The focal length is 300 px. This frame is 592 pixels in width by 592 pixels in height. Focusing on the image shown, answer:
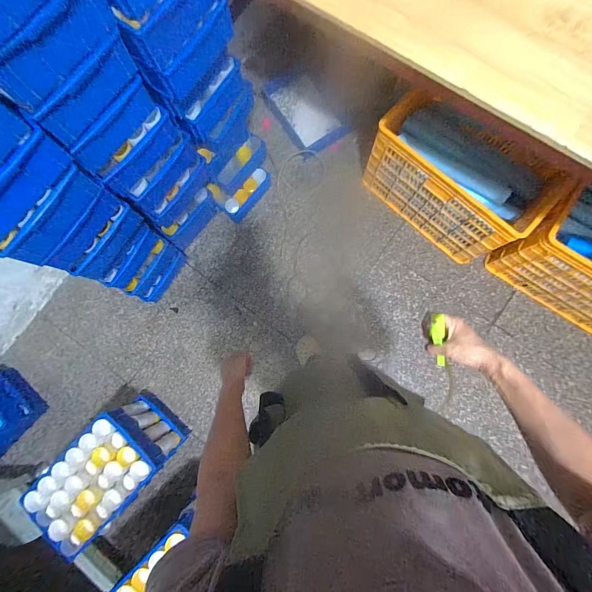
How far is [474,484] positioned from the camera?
9.30 inches

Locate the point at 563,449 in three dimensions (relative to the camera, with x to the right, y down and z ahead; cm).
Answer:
(32.9, 18.9, 36.8)

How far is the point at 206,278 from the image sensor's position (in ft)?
4.559

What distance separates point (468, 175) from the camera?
3.908 feet

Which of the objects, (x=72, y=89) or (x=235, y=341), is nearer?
(x=72, y=89)

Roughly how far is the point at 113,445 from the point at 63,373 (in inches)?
22.61

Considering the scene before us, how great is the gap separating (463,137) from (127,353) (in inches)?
64.78

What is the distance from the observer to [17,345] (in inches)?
52.29

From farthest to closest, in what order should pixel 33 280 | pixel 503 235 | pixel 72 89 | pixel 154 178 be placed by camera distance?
pixel 33 280 > pixel 503 235 > pixel 154 178 > pixel 72 89

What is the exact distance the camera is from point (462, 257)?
132.9 cm

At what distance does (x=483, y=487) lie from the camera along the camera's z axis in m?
0.233

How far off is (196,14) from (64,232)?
62.7 cm

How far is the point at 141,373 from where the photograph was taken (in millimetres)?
1323

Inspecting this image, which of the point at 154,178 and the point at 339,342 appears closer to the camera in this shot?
the point at 154,178

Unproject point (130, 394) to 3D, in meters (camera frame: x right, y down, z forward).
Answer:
(-0.722, 0.428, 1.303)

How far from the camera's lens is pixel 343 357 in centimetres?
129.5

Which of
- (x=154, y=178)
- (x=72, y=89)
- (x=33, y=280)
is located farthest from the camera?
(x=33, y=280)

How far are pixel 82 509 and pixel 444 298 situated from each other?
5.052 ft

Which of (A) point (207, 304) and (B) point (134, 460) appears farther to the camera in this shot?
(A) point (207, 304)

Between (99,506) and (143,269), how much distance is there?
2.644 feet

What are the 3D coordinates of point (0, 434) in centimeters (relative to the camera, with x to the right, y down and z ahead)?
(-111.6, 52.5, 112.9)

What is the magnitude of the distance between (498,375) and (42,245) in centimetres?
100.5

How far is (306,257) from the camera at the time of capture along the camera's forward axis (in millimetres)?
1405
